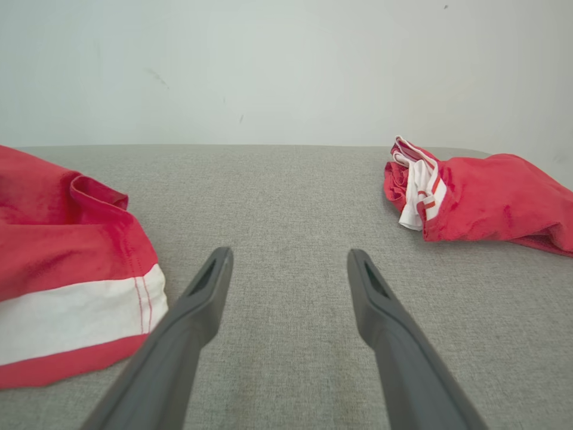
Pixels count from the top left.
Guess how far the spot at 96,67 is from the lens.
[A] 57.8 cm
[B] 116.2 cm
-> [A]
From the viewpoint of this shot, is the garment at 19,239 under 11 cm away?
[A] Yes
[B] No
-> [B]
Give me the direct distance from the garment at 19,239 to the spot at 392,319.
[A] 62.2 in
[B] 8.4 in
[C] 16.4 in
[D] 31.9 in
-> [B]
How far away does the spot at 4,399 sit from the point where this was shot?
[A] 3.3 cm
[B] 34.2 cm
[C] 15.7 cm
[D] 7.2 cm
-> [C]
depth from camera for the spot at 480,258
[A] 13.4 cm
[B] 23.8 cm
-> [B]
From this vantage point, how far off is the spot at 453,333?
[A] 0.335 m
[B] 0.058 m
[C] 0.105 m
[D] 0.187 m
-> [D]
